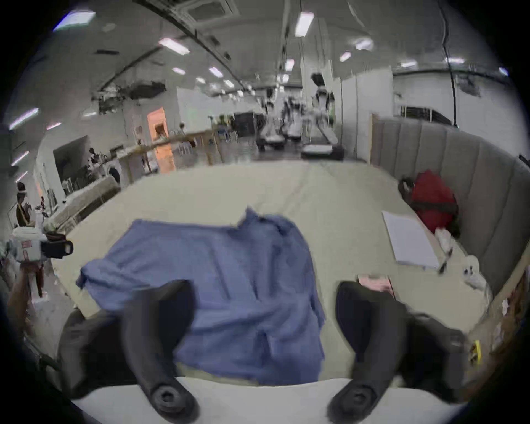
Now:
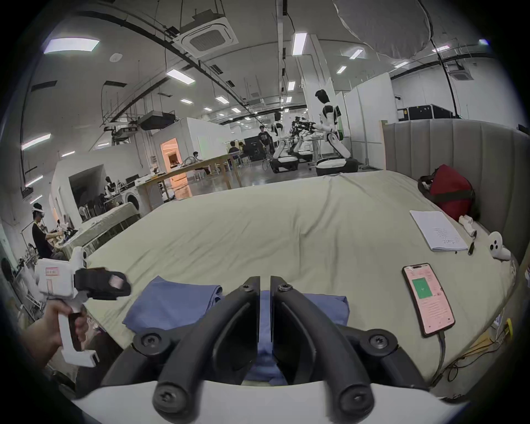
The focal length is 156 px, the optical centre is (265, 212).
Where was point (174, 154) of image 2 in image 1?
[161, 124]
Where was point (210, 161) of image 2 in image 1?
[195, 135]
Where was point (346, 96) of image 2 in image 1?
[343, 83]
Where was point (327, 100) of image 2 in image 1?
[322, 84]
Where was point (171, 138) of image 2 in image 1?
[159, 108]
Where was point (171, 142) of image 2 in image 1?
[158, 112]
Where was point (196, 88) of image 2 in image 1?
[190, 58]
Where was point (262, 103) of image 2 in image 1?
[257, 79]
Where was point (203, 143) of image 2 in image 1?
[192, 114]
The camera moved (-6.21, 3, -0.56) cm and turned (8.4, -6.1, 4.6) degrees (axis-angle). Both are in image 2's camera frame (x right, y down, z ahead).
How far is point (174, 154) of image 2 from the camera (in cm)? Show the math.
Match in image 1: (161, 124)
Lens distortion: too large to triangulate
Estimated depth ≈ 654.2 cm
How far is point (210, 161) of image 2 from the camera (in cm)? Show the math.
Match in image 1: (195, 135)
Lens distortion: too large to triangulate
Estimated depth ≈ 185.6 cm
